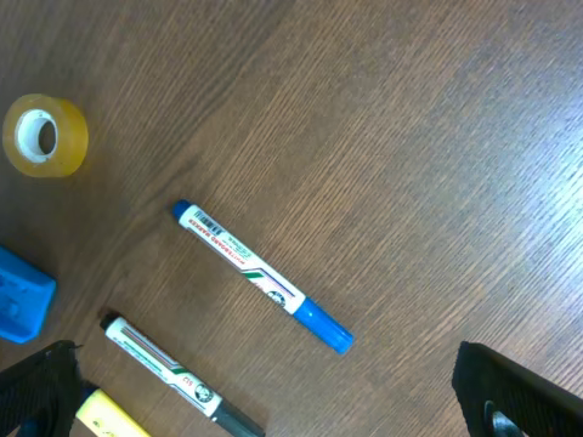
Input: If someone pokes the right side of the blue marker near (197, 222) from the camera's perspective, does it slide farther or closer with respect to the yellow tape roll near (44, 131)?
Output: Closer.
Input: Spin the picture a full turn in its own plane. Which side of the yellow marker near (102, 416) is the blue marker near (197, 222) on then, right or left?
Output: Right.
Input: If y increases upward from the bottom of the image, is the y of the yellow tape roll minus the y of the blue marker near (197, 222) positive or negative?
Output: Positive.
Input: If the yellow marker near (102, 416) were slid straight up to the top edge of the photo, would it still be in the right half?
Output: No.
